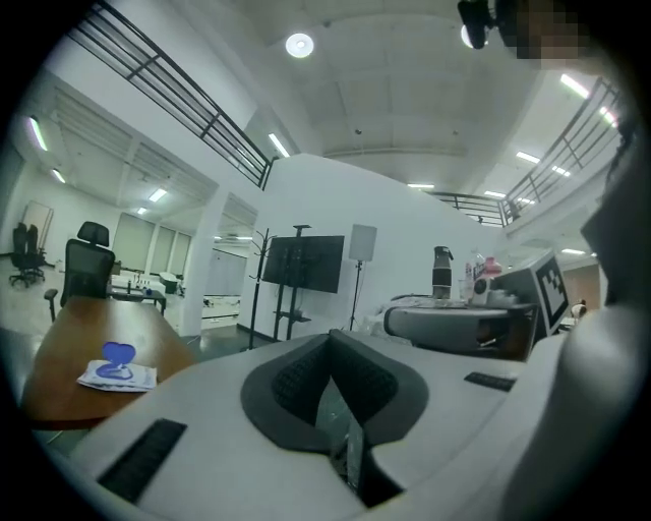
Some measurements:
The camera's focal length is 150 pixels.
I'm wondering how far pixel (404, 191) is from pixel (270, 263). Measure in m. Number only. 2.31
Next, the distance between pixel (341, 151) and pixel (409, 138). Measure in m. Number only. 2.58
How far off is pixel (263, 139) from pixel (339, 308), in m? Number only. 5.57
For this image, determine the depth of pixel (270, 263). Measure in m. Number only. 2.14
